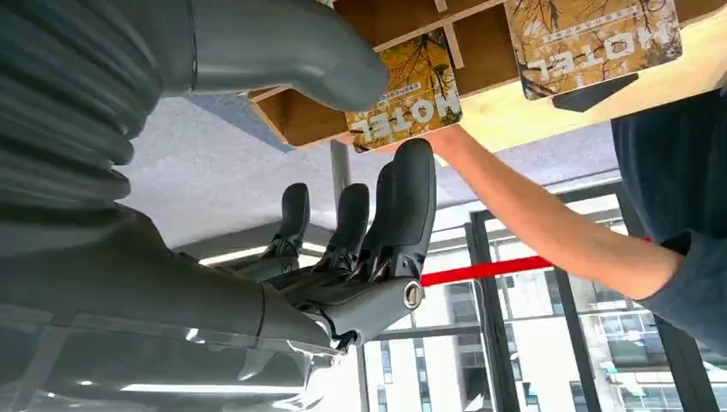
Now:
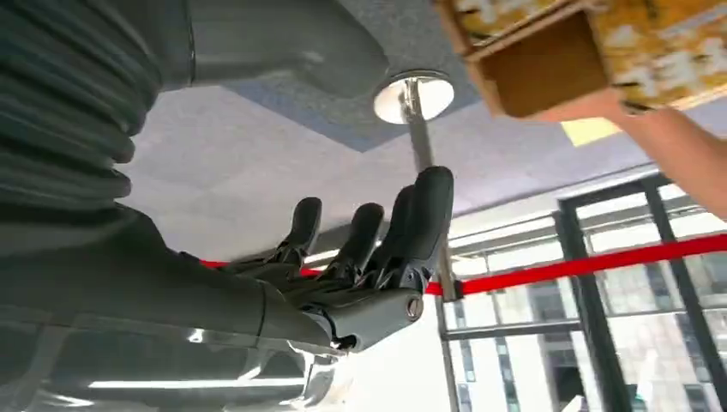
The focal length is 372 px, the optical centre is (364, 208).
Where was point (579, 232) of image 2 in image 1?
[486, 243]
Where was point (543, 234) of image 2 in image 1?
[455, 244]
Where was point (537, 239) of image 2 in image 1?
[450, 248]
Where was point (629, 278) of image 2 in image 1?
[532, 284]
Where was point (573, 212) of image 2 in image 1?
[482, 224]
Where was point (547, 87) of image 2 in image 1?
[315, 128]
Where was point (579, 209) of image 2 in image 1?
[487, 222]
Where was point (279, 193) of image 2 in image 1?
[202, 193]
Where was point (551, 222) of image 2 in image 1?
[462, 233]
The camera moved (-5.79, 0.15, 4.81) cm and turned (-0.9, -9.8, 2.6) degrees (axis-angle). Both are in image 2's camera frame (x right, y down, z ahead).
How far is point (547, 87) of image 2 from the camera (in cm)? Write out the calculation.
In image 1: (315, 128)
Lens distortion: small
Without the rotation = (315, 128) rotated by (0.9, 9.8, -2.6) degrees = (375, 123)
Disparity in x = 375 - 547 = -172 px
Pixels from centre = 375 - 364 = 11 px
Depth = (focal length * move right - pixels from centre * move ahead) / disparity = (372 * (-5.79) - 11 * 4.81) / (-172) = (-2153.88 - 52.91) / (-172) = -2206.79 / (-172) = 12.8 cm
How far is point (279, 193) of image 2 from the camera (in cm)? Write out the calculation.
In image 1: (202, 193)
Lens distortion: small
Without the rotation = (202, 193) rotated by (0.9, 9.8, -2.6) degrees = (272, 194)
Disparity in x = 272 - 279 = -7 px, too small to triangulate
Depth ~ 205.8 cm
